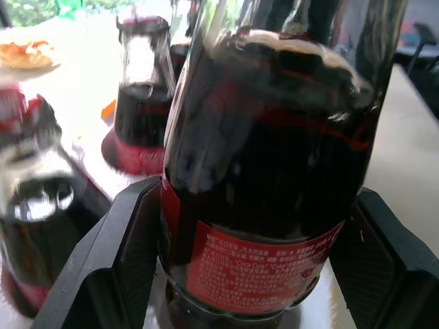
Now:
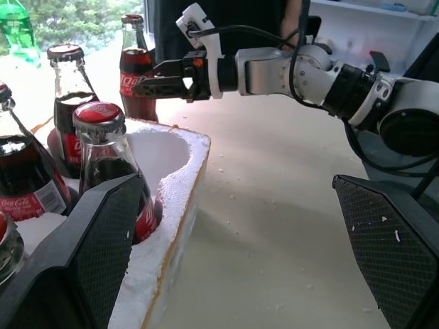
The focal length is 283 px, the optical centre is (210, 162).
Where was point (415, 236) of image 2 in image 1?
on the gripper
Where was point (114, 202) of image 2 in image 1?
on the gripper
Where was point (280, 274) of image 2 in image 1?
hidden
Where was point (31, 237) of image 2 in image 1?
hidden
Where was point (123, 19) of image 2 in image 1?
out of view
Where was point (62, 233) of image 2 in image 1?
on the gripper
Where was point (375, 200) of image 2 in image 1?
on the gripper
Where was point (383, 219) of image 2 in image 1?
on the gripper
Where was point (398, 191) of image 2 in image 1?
on the gripper
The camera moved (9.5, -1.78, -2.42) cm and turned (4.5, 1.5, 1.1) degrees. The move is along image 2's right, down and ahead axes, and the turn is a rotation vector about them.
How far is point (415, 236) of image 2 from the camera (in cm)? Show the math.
Same point in image 1: it moves with the camera, so can't triangulate
Depth by eye ≈ 6.2 cm
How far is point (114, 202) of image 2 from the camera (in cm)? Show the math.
Same point in image 1: it moves with the camera, so can't triangulate
Depth by eye ≈ 7.7 cm
